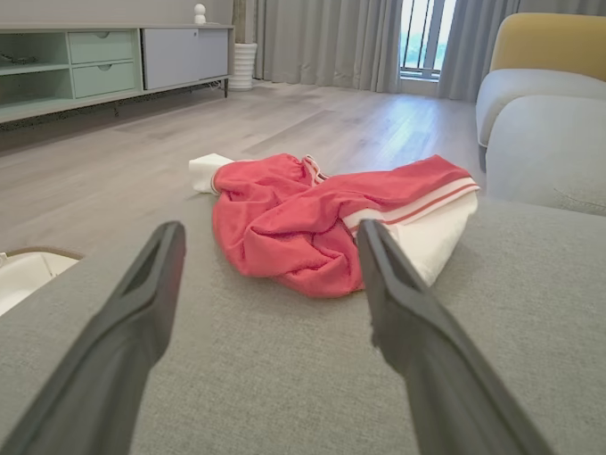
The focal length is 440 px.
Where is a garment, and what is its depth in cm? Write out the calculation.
Pixel: (290, 212)
Endpoints: (214, 225), (462, 228)
Span in the image = √((462 − 214)² + (228 − 225)²) = 248 px
Physical span ≈ 19.7 cm
Distance = focal length × physical span ÷ span in the image = 440 × 19.7 ÷ 248 = 35.0 cm
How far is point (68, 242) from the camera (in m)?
1.146
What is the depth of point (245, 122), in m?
2.505
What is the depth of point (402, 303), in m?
0.079
